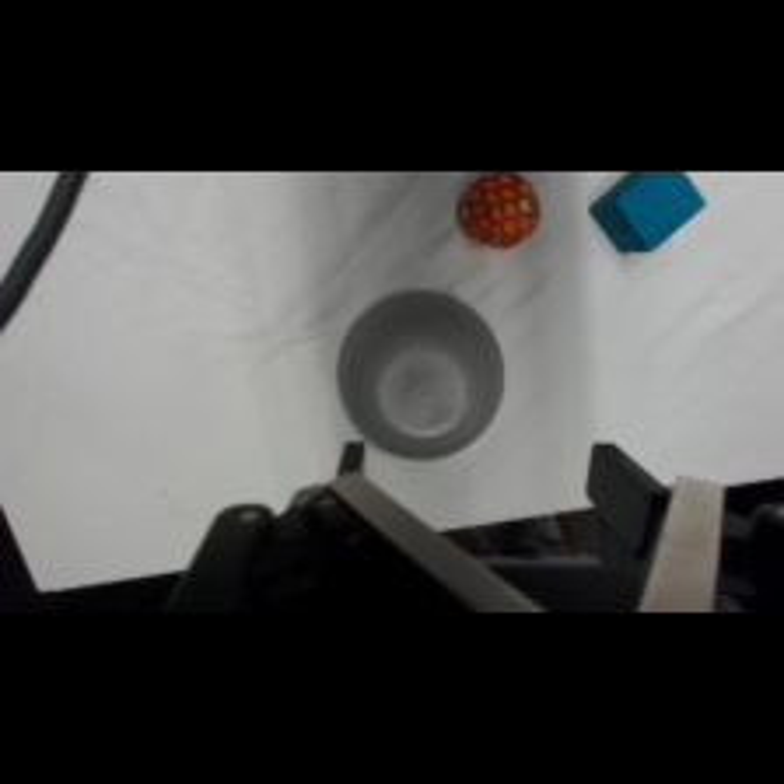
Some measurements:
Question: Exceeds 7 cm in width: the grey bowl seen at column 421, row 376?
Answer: Yes

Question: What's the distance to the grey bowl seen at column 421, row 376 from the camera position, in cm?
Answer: The grey bowl seen at column 421, row 376 is at a depth of 41.5 cm.

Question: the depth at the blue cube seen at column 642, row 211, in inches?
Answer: Relative to the camera, the blue cube seen at column 642, row 211 sits at a depth of 14.1 in.

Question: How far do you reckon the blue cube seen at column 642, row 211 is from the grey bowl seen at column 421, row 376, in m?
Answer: The distance of the blue cube seen at column 642, row 211 from the grey bowl seen at column 421, row 376 is about 0.235 m.

